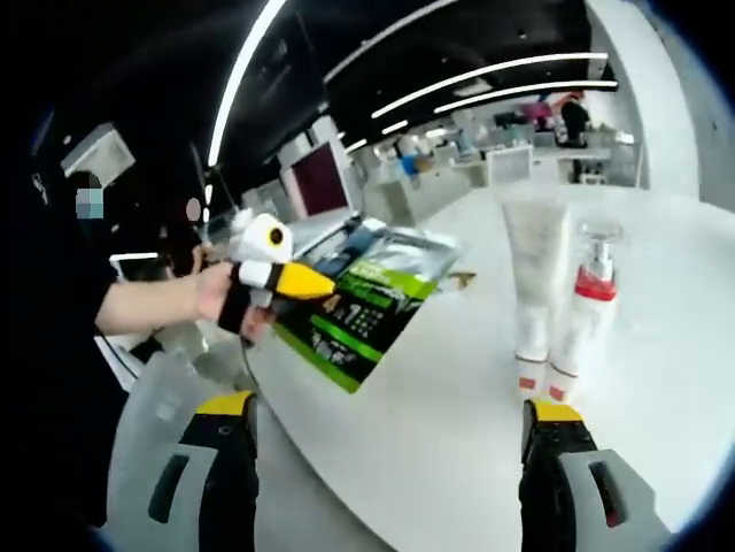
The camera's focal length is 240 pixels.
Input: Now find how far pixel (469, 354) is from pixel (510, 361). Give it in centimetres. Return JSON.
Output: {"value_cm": 5.5}
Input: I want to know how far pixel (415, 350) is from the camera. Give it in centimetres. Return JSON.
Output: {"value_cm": 32.6}
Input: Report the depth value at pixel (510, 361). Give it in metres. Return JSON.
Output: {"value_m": 0.246}
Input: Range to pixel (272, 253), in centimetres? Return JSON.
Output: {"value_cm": 25.9}
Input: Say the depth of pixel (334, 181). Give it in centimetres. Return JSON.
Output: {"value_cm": 65.8}
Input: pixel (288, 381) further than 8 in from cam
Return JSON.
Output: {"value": true}
